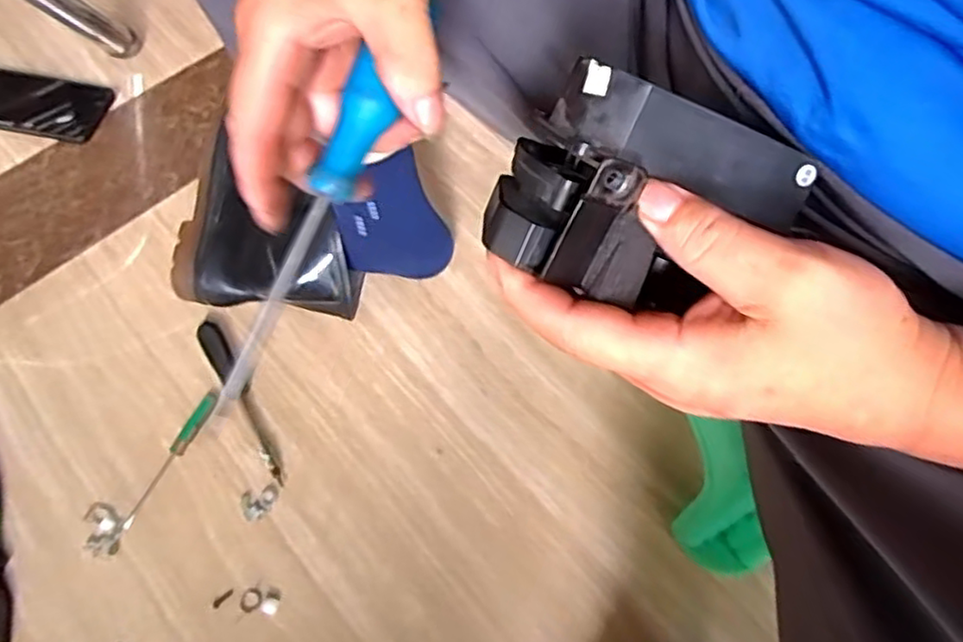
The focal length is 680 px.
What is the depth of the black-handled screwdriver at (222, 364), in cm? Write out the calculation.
Edges: (201, 322), (284, 481)
Physical span across the line of sight: about 16.2 cm
Apparent span = sqrt((284 - 201)^2 + (481 - 322)^2) = 179 px
Distance = focal length * physical span / apparent span = 680 * 16.2 / 179 = 61.5 cm
